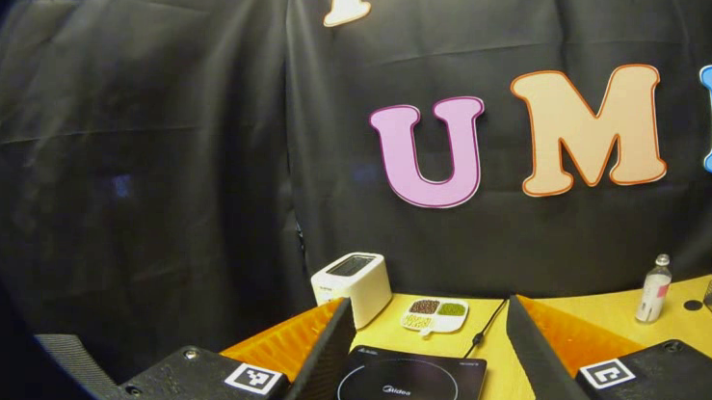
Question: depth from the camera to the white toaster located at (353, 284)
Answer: ~68.9 cm

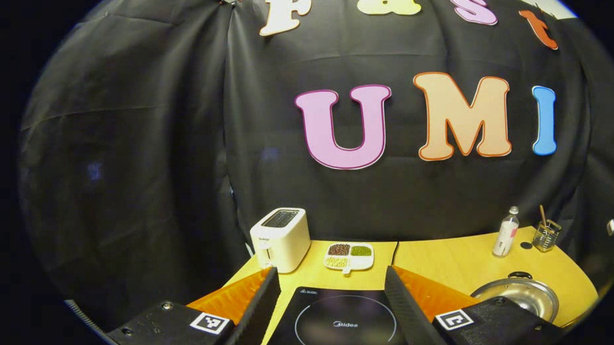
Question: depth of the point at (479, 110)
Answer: ~46.4 cm

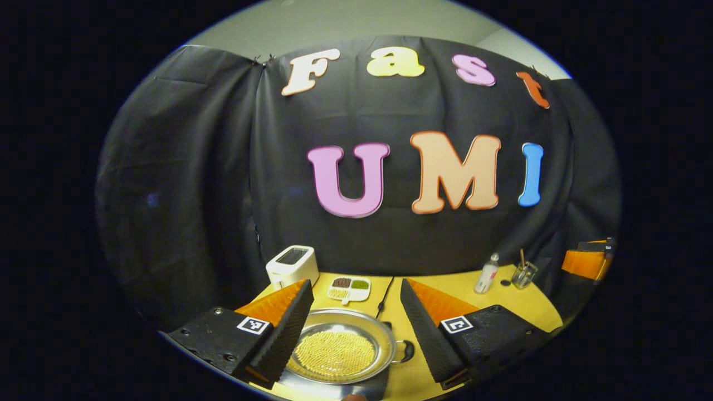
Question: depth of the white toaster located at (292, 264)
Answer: ~56.1 cm

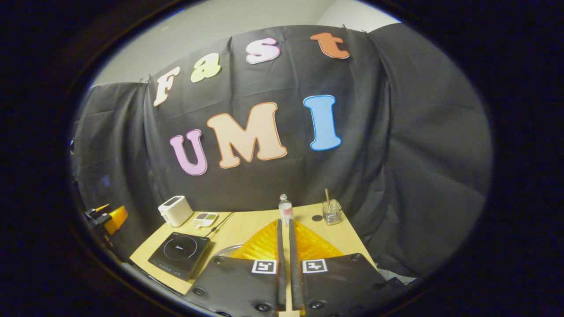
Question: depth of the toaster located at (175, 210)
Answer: ~64.9 cm

